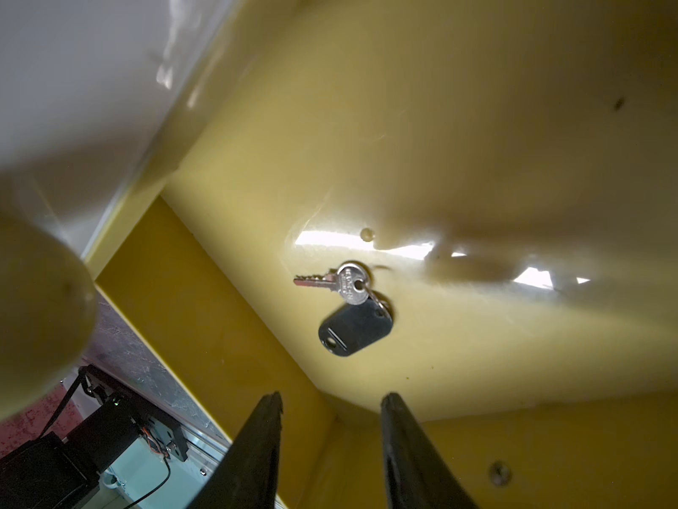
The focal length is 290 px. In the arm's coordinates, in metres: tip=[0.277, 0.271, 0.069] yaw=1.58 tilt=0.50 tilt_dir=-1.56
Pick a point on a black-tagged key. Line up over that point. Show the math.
Black-tagged key: at (361, 324)
Where the gripper would land: (379, 320)
Gap right in the image ≈ -0.008 m
Gap up in the image ≈ -0.005 m
Image right, in the arm's axes = (cos(yaw), sin(yaw)) = (cos(1.58), sin(1.58)) = (-0.009, 1.000)
Image up, in the arm's axes = (-sin(yaw), cos(yaw)) = (-1.000, -0.009)
Move = gap right * image right + gap up * image up = -0.008 * (-0.009, 1.000) + (-0.005) * (-1.000, -0.009) = (0.005, -0.008) m
New position = tip + move = (0.277, 0.271) + (0.005, -0.008) = (0.282, 0.263) m
Distance to move = sqrt(0.005^2 + (-0.008)^2) = 0.009 m
Lined up already (within 0.02 m)? 0.009 < 0.02, so yes
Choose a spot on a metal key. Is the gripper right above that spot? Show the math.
Metal key: at (347, 281)
Where the gripper would land: (379, 320)
Gap right in the image ≈ -0.017 m
Gap up in the image ≈ 0.015 m
Image right, in the arm's axes = (cos(yaw), sin(yaw)) = (cos(1.58), sin(1.58)) = (-0.009, 1.000)
Image up, in the arm's axes = (-sin(yaw), cos(yaw)) = (-1.000, -0.009)
Move = gap right * image right + gap up * image up = -0.017 * (-0.009, 1.000) + 0.015 * (-1.000, -0.009) = (-0.015, -0.017) m
New position = tip + move = (0.277, 0.271) + (-0.015, -0.017) = (0.262, 0.254) m
Distance to move = sqrt((-0.015)^2 + (-0.017)^2) = 0.023 m
Lined up (within 0.02 m)? 0.023 >= 0.02, so no
